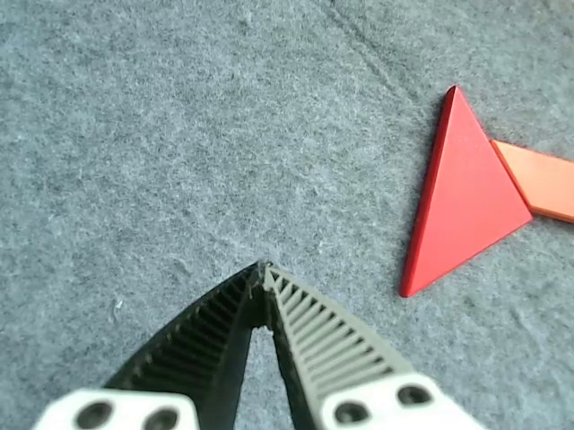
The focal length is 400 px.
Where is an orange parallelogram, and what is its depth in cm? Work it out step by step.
Position in the image: (543, 176)
Endpoints: (526, 203), (540, 153)
Span in pixels = √((540 − 526)² + (203 − 153)²) = 52 px
Actual span ≈ 2.4 cm
Depth = focal length × actual span ÷ span in pixels = 400 × 2.4 ÷ 52 = 18.5 cm
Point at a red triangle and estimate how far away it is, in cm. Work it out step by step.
Position in the image: (473, 205)
Endpoints: (423, 190), (531, 215)
Span in pixels = √((531 − 423)² + (215 − 190)²) = 111 px
Actual span ≈ 4.7 cm
Depth = focal length × actual span ÷ span in pixels = 400 × 4.7 ÷ 111 = 16.9 cm
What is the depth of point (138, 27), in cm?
17.4
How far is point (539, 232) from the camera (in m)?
0.184
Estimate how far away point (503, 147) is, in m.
0.177
